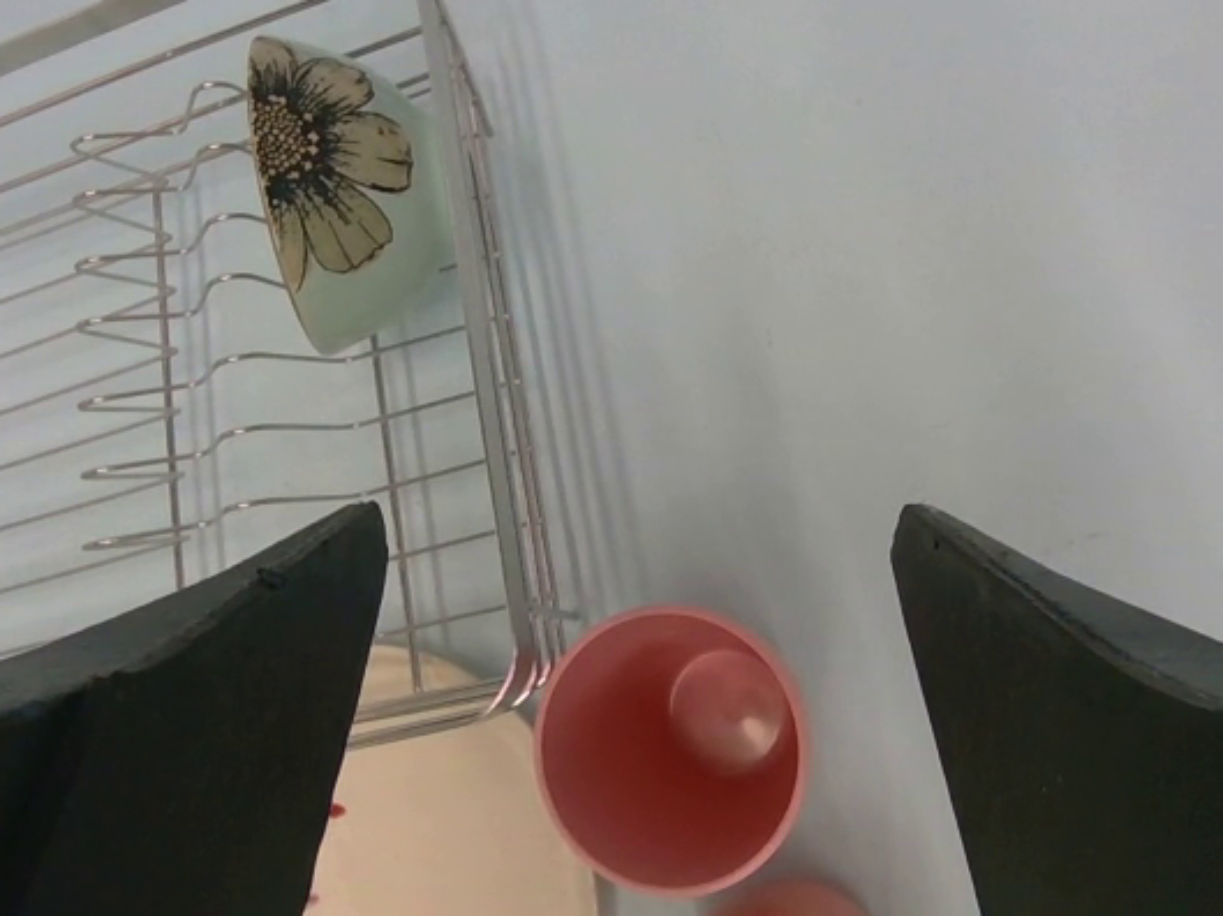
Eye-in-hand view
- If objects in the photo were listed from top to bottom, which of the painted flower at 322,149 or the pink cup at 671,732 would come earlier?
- the painted flower
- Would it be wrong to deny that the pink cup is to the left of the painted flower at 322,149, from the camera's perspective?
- no
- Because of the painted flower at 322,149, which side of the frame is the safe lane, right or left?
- right
